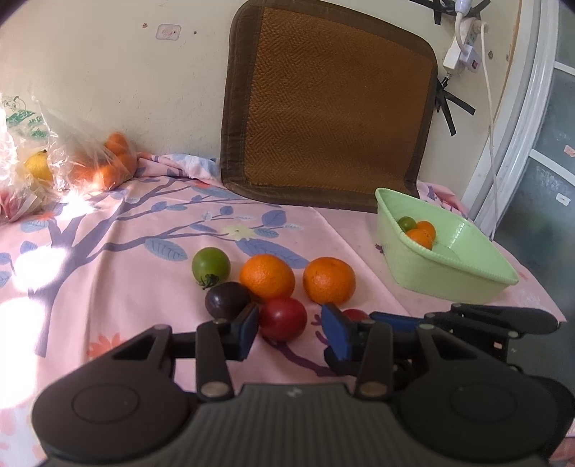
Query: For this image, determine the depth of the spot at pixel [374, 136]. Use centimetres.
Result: Roughly 42.4 centimetres from the viewpoint.
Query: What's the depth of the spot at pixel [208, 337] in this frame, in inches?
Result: I'd estimate 3.4 inches.
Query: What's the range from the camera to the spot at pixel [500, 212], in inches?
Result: Close to 20.8 inches.
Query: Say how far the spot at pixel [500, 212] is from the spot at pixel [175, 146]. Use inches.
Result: Roughly 28.6 inches.
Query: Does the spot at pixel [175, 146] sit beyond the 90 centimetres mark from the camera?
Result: No.
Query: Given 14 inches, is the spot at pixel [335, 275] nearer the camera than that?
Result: Yes.
